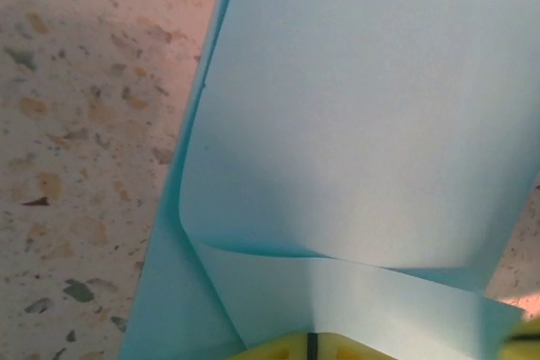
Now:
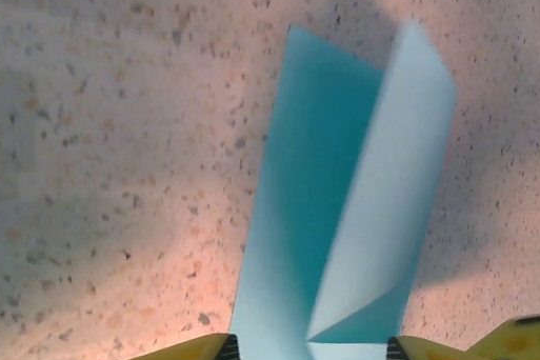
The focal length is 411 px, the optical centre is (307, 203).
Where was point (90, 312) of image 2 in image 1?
out of view
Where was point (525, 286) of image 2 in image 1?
out of view
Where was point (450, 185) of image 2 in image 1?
out of view
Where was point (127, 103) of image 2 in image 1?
out of view
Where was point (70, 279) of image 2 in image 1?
out of view
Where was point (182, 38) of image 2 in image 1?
out of view
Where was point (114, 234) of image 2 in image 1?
out of view
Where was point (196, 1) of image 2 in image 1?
out of view
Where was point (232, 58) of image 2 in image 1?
out of view
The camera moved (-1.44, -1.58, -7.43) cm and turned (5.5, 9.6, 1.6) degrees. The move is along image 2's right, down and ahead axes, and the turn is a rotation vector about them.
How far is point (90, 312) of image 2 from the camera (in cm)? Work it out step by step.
Match in image 1: out of view, so can't triangulate
Depth by eye ≈ 11.0 cm
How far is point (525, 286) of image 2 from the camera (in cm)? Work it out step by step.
Match in image 1: out of view, so can't triangulate
Depth by eye ≈ 29.2 cm
